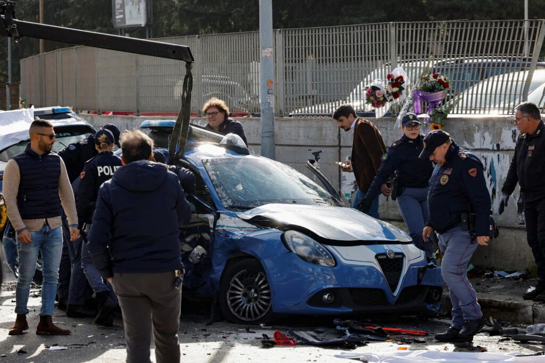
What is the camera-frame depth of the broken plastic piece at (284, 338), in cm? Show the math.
Opposite edges: (273, 334), (295, 345)
True size parallel to the image plane ≈ 20.5 cm
Size in the image = √((295 - 273)² + (345 - 334)²) = 25 px
Focal length ≈ 1420 px
Depth = focal length · true size / size in the image = 1420 · 20.5 / 25 = 1164.4 cm
